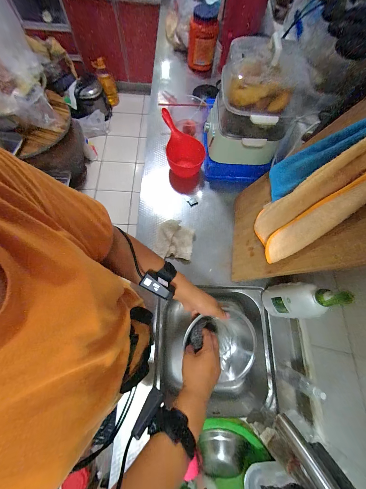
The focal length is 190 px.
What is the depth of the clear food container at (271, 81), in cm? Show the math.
Opposite edges: (221, 75), (309, 75)
True size ~ 22.5 cm
Size in pixels = 309 - 221 = 88 px
Depth = focal length * true size / size in pixels = 190 * 22.5 / 88 = 48.6 cm
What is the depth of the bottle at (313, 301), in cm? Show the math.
Opposite edges: (261, 299), (354, 299)
True size ~ 24.5 cm
Size in pixels = 354 - 261 = 93 px
Depth = focal length * true size / size in pixels = 190 * 24.5 / 93 = 50.1 cm
